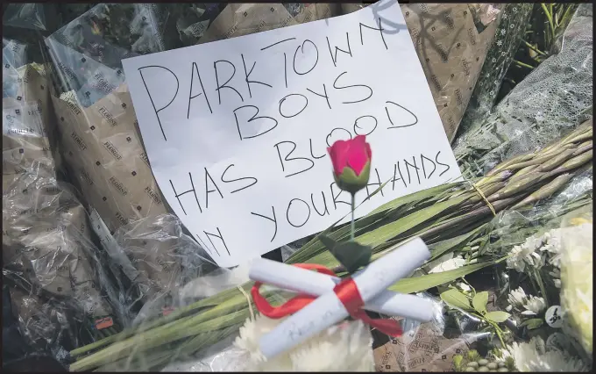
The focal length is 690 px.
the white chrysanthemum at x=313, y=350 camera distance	22.0 in.
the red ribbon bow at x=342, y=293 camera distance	22.5 in.
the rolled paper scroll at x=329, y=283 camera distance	23.1 in.
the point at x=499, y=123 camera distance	33.1 in.
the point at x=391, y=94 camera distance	32.7 in.
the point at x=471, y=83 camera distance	33.3 in.
